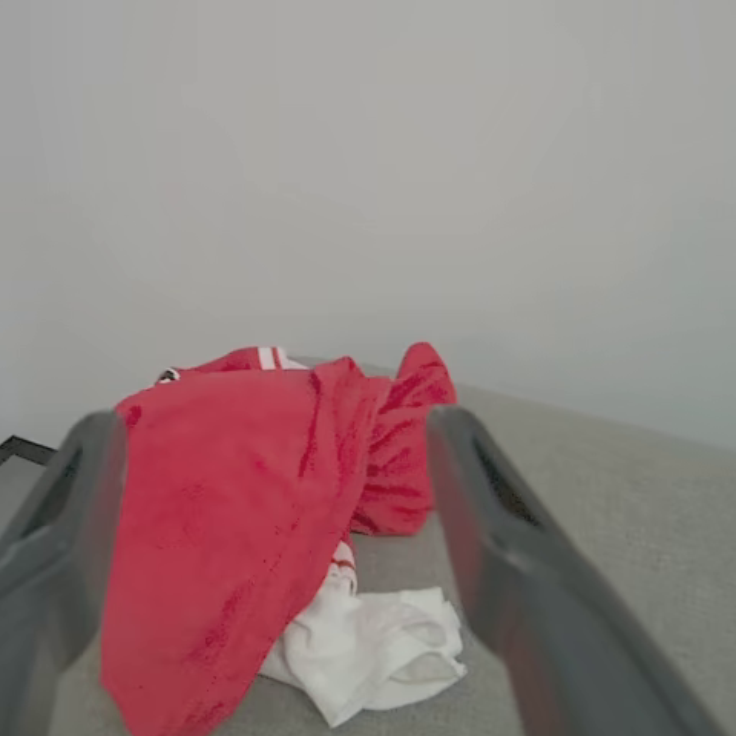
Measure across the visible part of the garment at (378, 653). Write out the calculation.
True size ~ 6.1 cm
Opposite edges: (307, 607), (438, 692)
Size in the image = sqrt((438 - 307)**2 + (692 - 607)**2) = 156 px
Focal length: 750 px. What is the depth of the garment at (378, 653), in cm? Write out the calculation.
Distance = focal length * true size / size in the image = 750 * 6.1 / 156 = 29.3 cm
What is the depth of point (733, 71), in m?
0.49
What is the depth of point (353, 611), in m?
0.29
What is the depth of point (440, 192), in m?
0.59
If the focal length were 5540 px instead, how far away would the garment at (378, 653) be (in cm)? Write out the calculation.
Distance = focal length * true size / size in the image = 5540 * 6.1 / 156 = 216.6 cm
